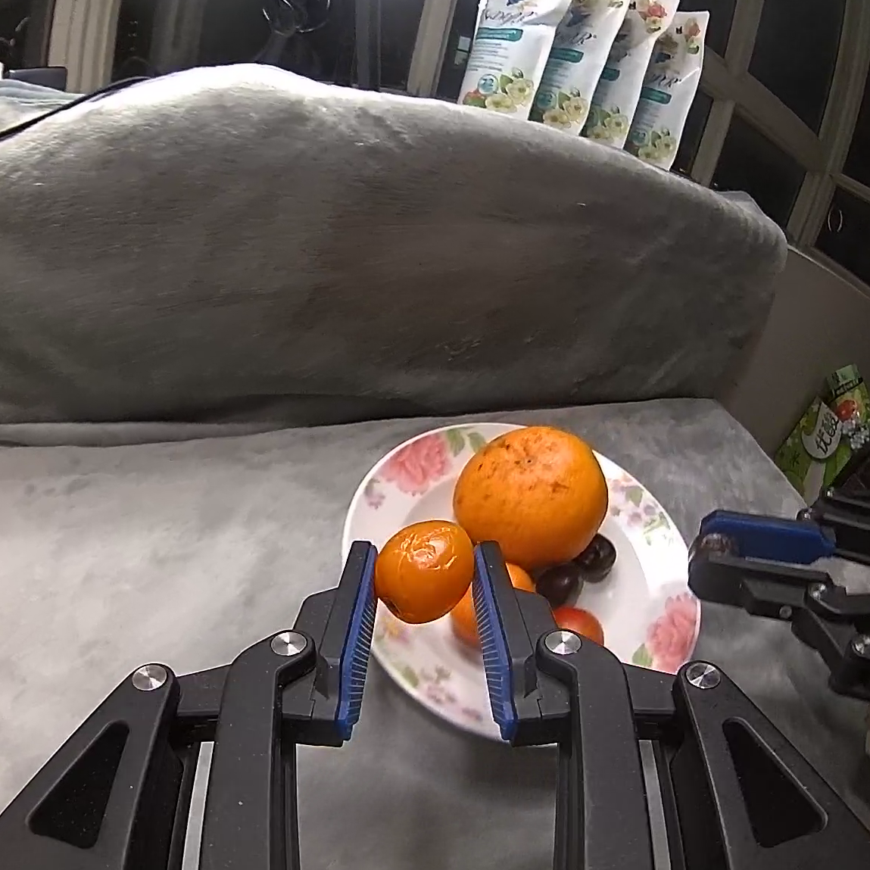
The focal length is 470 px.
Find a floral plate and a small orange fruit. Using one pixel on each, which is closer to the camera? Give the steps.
Floral plate: pixel (647, 610), depth ≈ 20.4 cm
Small orange fruit: pixel (424, 565), depth ≈ 10.9 cm
Compare the depths: 10.9 < 20.4
Answer: small orange fruit
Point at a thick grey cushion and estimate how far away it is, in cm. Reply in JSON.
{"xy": [255, 244], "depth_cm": 19.8}
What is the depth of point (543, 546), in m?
0.20
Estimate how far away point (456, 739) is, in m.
0.16
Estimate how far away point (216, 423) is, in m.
0.27
